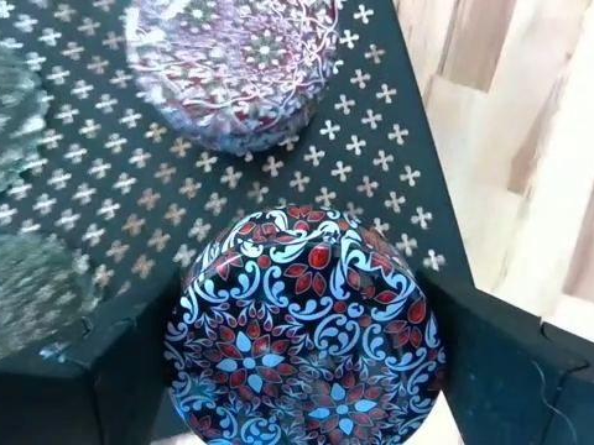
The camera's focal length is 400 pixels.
The blue-and-red patterned candle stick holder seen at (x=303, y=333) sits 2.9 centimetres from the gripper's fingertips.
